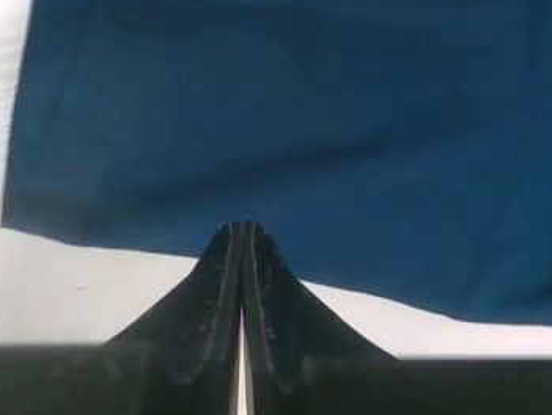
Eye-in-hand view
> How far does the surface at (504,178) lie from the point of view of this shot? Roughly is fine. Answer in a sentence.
That's 0.26 m.
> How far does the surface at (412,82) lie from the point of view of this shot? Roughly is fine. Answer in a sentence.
That's 0.22 m.
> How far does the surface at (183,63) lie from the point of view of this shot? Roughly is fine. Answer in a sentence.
That's 0.20 m.
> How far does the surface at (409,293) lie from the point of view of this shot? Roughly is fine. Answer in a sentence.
That's 0.29 m.
